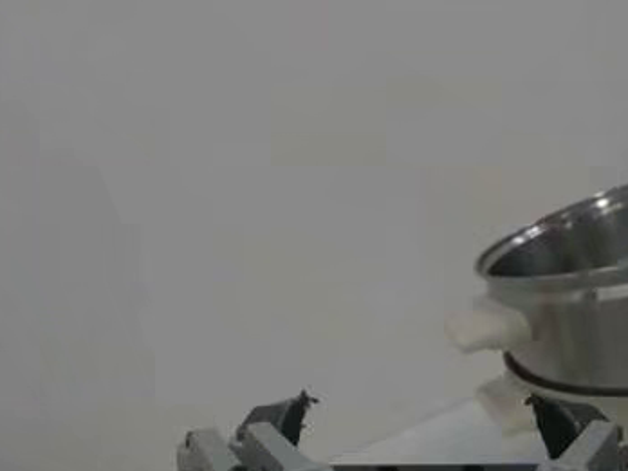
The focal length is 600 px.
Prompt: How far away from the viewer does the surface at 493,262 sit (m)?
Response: approx. 0.418 meters

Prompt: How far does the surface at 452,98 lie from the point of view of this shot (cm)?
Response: approx. 70.3 centimeters

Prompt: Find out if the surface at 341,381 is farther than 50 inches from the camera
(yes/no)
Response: no

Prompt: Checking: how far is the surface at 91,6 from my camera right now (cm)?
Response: approx. 64.8 centimeters

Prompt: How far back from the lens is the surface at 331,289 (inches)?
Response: approx. 27.6 inches

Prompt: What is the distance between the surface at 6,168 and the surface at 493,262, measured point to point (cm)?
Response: approx. 50.4 centimeters

